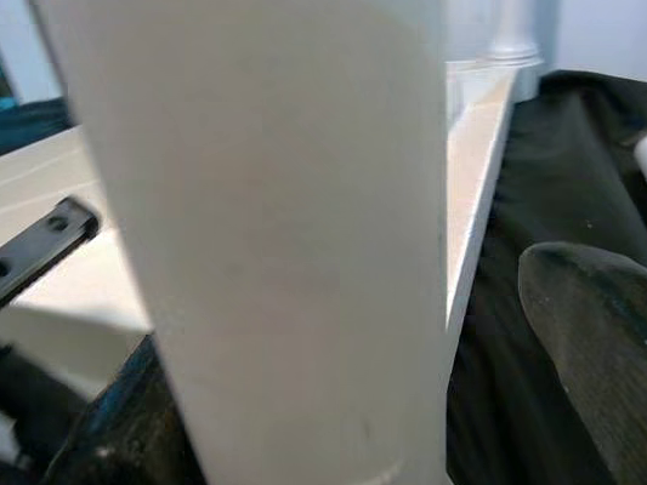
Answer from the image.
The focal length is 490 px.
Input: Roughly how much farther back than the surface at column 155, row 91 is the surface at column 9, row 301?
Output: about 7.0 cm
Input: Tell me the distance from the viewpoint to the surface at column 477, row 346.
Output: about 18.3 cm
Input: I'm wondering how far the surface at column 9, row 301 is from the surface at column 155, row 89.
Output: about 9.4 cm
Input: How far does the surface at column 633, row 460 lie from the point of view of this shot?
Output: about 6.0 cm
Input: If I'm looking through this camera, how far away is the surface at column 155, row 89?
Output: about 4.5 cm
